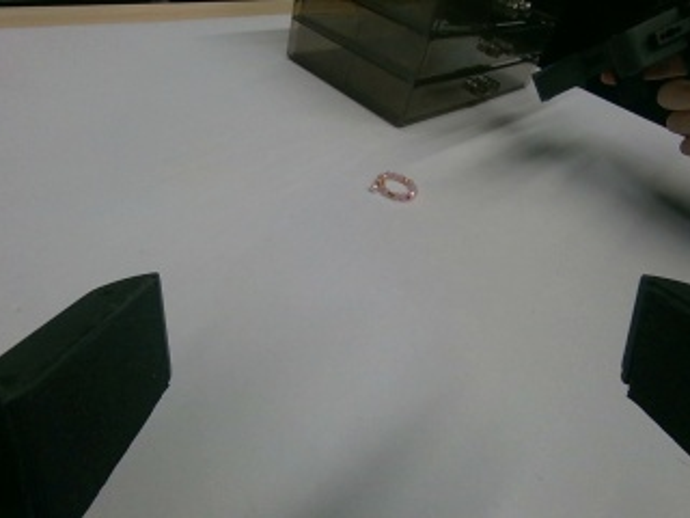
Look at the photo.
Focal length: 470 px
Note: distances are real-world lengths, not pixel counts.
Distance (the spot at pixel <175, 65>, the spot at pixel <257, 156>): 124 mm
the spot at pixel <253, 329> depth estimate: 197 mm
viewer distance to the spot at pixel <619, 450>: 195 mm
